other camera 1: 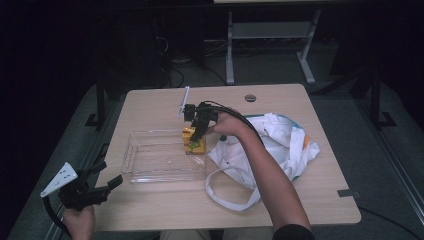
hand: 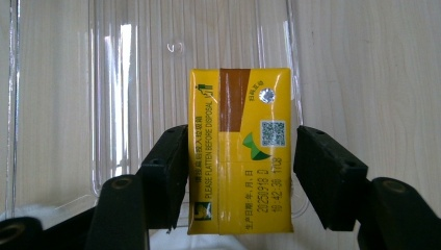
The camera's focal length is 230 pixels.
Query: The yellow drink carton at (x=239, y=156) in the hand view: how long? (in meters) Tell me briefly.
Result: close to 0.061 meters
